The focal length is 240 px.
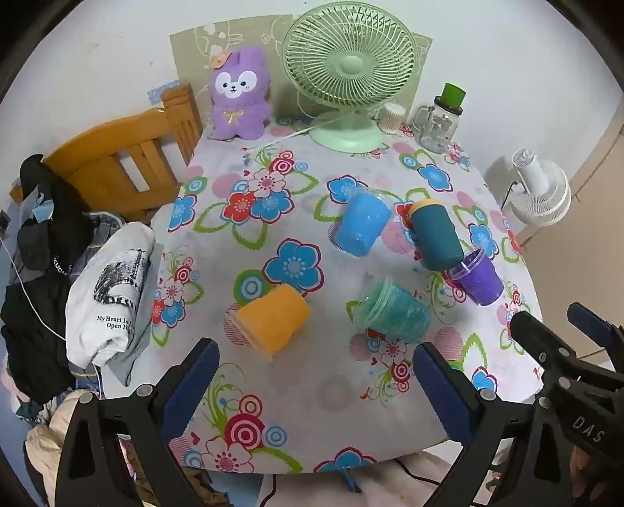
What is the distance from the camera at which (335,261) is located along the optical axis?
1.138 ft

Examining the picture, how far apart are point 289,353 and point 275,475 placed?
0.170m

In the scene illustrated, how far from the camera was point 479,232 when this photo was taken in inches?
15.49

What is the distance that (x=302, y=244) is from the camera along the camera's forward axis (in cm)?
35.5

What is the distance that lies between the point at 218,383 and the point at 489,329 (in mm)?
414

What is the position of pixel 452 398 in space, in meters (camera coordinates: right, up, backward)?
(0.051, -0.047, -0.069)

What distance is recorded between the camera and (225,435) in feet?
0.767

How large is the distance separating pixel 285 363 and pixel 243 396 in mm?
70

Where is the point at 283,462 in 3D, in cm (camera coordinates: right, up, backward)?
(-3.8, -23.4, -22.4)

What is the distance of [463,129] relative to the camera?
0.551 m

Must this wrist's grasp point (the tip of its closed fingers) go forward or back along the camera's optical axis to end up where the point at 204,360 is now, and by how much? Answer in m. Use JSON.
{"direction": "back", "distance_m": 0.038}

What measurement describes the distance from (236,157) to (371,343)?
0.431 meters

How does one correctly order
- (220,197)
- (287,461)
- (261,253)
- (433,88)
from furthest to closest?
1. (433,88)
2. (220,197)
3. (261,253)
4. (287,461)

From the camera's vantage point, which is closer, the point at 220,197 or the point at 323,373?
the point at 323,373

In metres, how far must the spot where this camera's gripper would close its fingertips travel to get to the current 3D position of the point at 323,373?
0.175

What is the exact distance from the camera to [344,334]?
0.992 feet

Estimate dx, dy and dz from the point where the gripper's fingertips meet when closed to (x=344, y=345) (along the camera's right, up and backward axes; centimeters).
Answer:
(3.9, -6.0, -16.5)

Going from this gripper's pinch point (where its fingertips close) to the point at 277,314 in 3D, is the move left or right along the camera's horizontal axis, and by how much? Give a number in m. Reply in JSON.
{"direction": "left", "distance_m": 0.040}

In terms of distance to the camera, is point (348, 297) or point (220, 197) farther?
point (220, 197)

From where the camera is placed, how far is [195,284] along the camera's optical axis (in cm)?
31.9

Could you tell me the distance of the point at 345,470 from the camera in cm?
22.5

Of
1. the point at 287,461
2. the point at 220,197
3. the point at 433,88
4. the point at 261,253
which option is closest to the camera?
the point at 287,461

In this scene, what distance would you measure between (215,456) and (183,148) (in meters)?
0.659

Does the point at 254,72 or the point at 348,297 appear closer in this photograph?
the point at 348,297

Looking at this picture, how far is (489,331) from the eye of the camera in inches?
12.12

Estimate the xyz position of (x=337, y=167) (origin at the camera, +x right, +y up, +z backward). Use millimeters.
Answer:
(45, 204, -435)

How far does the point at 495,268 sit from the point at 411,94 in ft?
1.578
